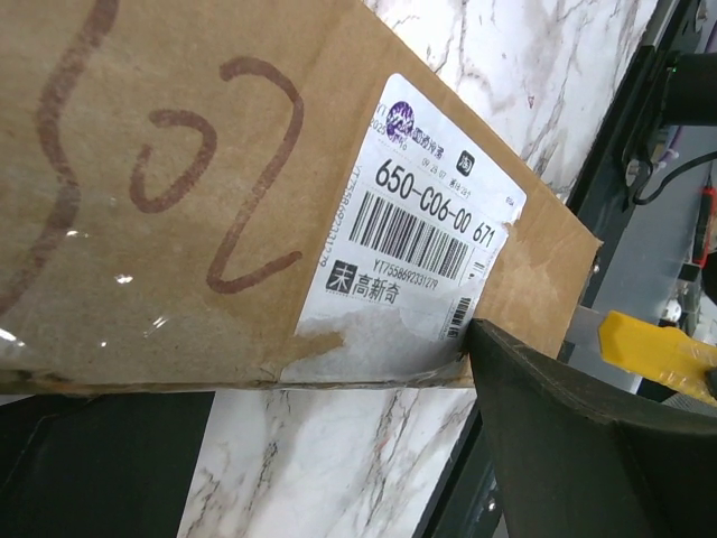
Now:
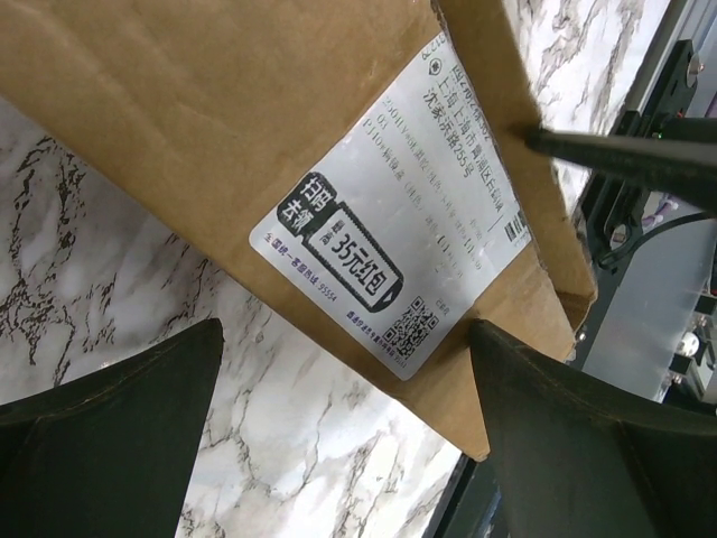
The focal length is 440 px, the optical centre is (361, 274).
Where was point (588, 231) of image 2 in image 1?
[606, 159]
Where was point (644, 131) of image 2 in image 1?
[659, 66]
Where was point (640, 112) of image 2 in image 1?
[655, 47]
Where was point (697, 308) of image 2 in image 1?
[680, 276]
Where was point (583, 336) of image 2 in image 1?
[597, 268]
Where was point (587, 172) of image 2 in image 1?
[611, 92]
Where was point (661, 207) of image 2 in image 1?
[664, 154]
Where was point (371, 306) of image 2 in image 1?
moved
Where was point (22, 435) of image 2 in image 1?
on the gripper
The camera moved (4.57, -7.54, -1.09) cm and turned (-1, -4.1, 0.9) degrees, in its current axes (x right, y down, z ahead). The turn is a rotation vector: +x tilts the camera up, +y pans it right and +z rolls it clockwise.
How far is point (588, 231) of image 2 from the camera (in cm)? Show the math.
Same point in image 1: (606, 159)
Lens distortion: small
With the camera's turn undone = (606, 159) rotated by (1, 4.1, -0.9) degrees = (648, 141)
Parallax in y = 141 - 231 = -90 px
Pixels from centre = 141 - 274 = -133 px
Depth = (focal length · move down - pixels from centre · move ahead) / parallax = (440 · (-7.54) - (-133) · (-1.09)) / (-90) = (-3317.6 - 144.97) / (-90) = -3462.57 / (-90) = 38.5 cm
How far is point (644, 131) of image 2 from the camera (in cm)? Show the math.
Same point in image 1: (659, 66)
Lens distortion: small
With the camera's turn undone = (659, 66) rotated by (1, 4.1, -0.9) degrees = (707, 40)
Parallax in y = 40 - 131 = -91 px
Pixels from centre = 40 - 274 = -234 px
Depth = (focal length · move down - pixels from centre · move ahead) / parallax = (440 · (-7.54) - (-234) · (-1.09)) / (-91) = (-3317.6 - 255.06) / (-91) = -3572.66 / (-91) = 39.3 cm
